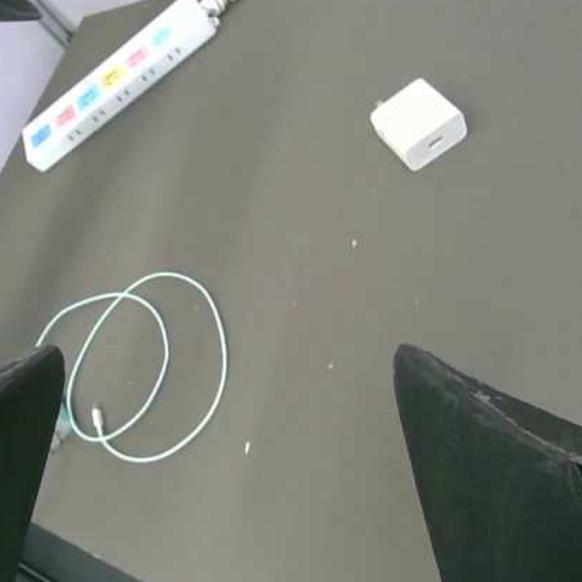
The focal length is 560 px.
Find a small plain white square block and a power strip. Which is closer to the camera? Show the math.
Small plain white square block: pixel (416, 122), depth ≈ 44.3 cm
Power strip: pixel (187, 26), depth ≈ 68.5 cm
Compare the depths: 44.3 < 68.5
Closer to the camera: small plain white square block
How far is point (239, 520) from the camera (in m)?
0.405
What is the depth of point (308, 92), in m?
0.566
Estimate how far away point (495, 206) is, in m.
0.413
